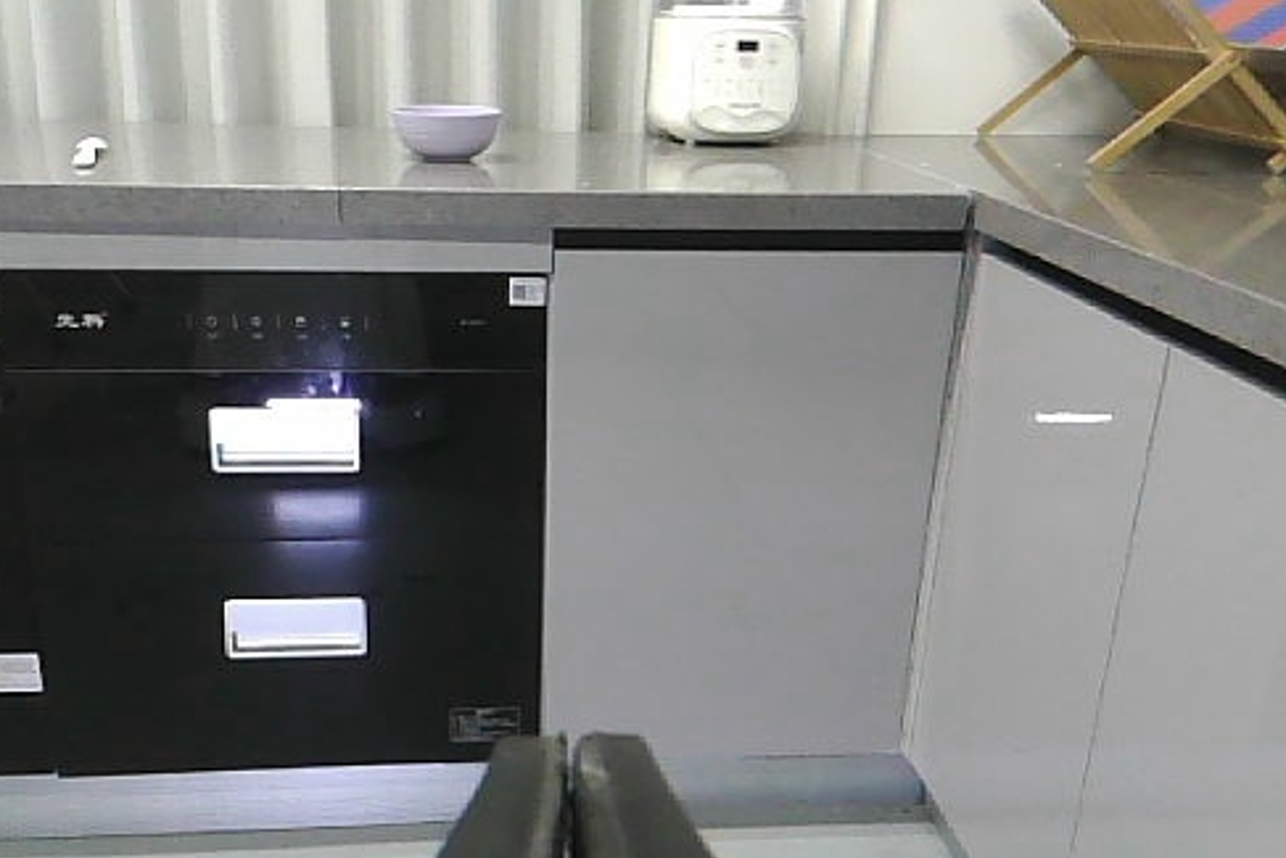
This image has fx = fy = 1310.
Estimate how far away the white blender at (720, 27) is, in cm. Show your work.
Actual span ~ 20.6 cm
Edges: (653, 27), (801, 27)
Span in the image = 801 - 653 = 148 px
Depth = focal length * actual span / span in the image = 1310 * 20.6 / 148 = 182.3 cm
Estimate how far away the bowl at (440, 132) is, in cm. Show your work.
Actual span ~ 11.6 cm
Edges: (397, 132), (495, 132)
Span in the image = 495 - 397 = 98 px
Depth = focal length * actual span / span in the image = 1310 * 11.6 / 98 = 155.1 cm
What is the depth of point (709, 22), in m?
1.757
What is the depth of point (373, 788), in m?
1.610
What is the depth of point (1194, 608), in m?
1.017
